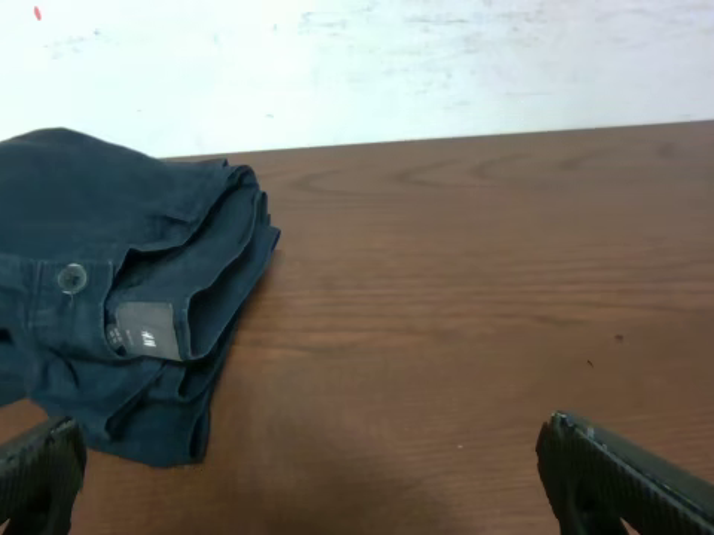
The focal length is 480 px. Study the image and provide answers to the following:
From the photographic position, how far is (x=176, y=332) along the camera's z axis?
0.781 ft

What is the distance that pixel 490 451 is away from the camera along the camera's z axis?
0.900 feet

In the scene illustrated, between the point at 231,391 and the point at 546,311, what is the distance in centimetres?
23.6

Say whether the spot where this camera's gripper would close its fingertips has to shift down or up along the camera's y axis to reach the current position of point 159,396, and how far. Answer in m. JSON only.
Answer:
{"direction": "down", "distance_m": 0.035}

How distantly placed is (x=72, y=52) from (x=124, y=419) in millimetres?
431

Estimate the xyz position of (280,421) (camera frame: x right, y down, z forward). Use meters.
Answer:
(-0.046, 0.091, 0.282)

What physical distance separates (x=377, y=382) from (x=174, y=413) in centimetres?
12.4

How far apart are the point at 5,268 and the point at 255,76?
38.2 cm

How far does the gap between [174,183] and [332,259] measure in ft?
0.47

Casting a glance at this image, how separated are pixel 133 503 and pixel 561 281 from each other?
0.34 m

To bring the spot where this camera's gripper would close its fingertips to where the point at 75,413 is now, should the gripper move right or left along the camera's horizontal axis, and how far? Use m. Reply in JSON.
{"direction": "left", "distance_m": 0.135}

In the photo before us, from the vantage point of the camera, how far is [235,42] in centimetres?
51.6

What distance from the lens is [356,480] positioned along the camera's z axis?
0.26m

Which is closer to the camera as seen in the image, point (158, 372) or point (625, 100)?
point (158, 372)

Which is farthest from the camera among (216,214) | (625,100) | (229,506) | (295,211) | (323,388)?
(625,100)

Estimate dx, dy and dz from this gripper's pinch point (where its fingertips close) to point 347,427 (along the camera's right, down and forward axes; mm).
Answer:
(4, 59, 186)

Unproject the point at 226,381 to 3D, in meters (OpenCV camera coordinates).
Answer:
(-0.084, 0.073, 0.303)

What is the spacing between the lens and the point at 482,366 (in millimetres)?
325

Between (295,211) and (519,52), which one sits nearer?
(295,211)

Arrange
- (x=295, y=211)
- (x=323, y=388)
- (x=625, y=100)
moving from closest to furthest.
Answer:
1. (x=323, y=388)
2. (x=295, y=211)
3. (x=625, y=100)

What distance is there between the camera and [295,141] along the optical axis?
1.960 ft

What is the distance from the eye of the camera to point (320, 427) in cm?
28.0

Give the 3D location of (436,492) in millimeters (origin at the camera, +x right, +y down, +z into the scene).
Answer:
(40, 117, 253)

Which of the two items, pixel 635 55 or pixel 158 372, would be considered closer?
pixel 158 372

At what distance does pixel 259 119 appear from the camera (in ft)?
1.87

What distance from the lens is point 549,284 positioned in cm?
39.8

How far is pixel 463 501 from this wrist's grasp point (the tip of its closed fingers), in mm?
188
